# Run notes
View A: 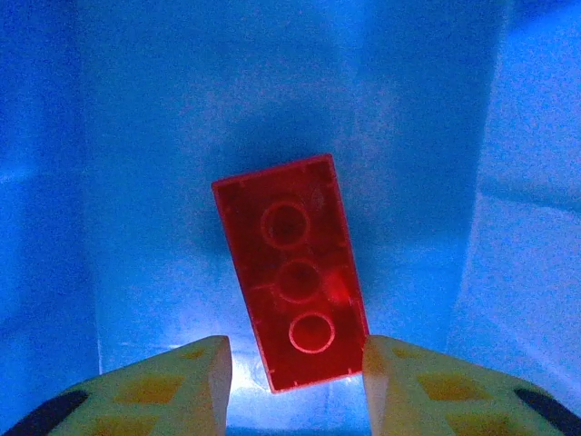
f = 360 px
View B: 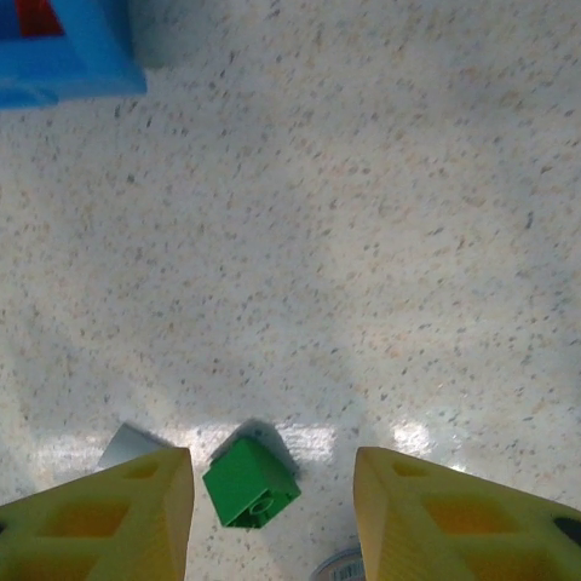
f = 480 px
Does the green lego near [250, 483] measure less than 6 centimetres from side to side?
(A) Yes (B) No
A
